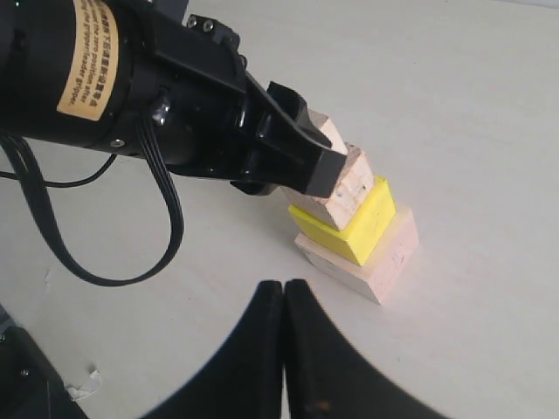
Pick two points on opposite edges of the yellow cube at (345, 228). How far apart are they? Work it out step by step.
Physical size: about 7.9 cm
Edges: (312, 240), (396, 212)
Size in the image = sqrt((396 - 312)^2 + (240 - 212)^2) = 89 px
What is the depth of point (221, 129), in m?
0.230
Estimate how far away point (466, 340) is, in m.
0.394
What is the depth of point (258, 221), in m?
0.542
